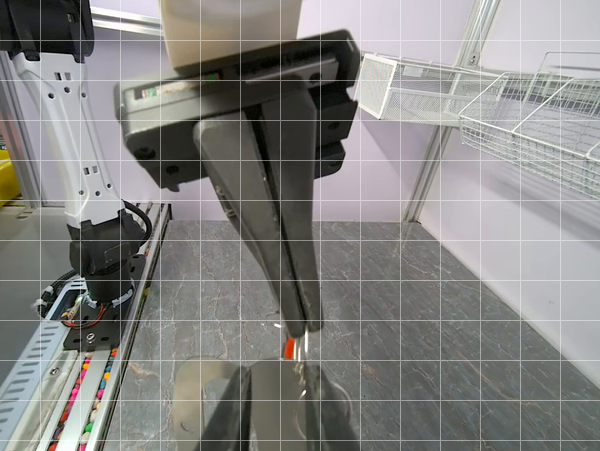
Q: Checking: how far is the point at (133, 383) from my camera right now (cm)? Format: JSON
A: {"estimate_cm": 35.7}
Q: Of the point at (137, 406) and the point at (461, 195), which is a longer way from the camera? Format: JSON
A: {"estimate": "point at (461, 195)"}
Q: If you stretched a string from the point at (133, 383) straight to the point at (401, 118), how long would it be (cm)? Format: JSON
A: {"estimate_cm": 63.7}
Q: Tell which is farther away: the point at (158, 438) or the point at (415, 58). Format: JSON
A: {"estimate": "point at (415, 58)"}
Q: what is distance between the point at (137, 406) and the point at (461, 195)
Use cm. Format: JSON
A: {"estimate_cm": 79.9}
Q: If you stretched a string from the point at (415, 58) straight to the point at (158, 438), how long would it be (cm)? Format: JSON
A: {"estimate_cm": 84.5}
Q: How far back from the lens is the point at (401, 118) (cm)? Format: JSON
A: {"estimate_cm": 61.1}
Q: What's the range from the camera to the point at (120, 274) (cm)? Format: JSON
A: {"estimate_cm": 42.7}
